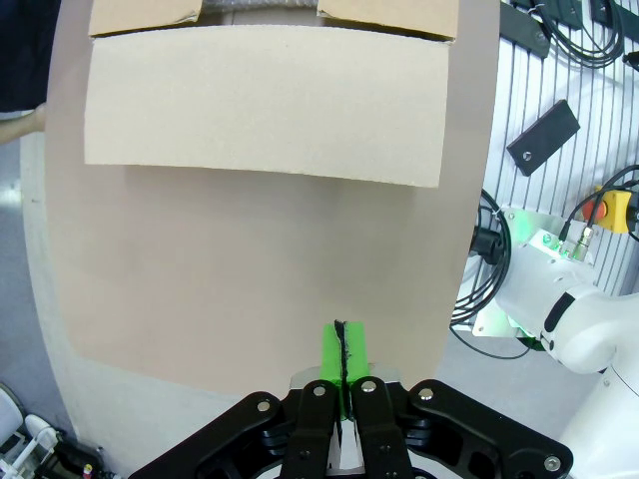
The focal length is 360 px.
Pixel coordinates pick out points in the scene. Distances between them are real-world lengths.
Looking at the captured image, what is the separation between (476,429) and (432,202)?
37.2 cm

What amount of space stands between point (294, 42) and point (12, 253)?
5.244 feet

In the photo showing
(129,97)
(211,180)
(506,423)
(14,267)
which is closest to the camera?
(506,423)

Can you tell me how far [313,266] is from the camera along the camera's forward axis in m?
0.427

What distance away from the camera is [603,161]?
1.665ft

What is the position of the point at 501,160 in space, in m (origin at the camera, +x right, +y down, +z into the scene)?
(0.306, -0.140, 0.518)

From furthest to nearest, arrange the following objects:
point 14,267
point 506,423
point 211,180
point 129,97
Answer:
1. point 14,267
2. point 211,180
3. point 129,97
4. point 506,423

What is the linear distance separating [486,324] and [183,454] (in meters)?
0.590

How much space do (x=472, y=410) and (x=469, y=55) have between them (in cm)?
42.9

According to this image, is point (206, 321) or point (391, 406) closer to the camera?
point (391, 406)

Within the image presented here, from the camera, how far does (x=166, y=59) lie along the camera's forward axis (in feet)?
0.864

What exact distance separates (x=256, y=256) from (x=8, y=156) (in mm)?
1426

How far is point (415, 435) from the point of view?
3.82 inches

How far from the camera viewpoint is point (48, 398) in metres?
1.363

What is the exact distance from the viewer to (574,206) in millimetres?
536

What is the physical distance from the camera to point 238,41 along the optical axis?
259 millimetres

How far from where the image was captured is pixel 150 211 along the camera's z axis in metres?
0.394

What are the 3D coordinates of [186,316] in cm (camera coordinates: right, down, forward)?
(-15.6, 8.6, 42.6)

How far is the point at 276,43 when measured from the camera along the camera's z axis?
260mm

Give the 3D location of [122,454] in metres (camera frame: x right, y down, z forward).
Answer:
(-0.975, 1.067, 1.467)

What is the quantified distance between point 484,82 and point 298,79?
26.6cm

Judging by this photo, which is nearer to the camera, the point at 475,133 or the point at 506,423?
the point at 506,423

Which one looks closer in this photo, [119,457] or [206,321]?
[206,321]
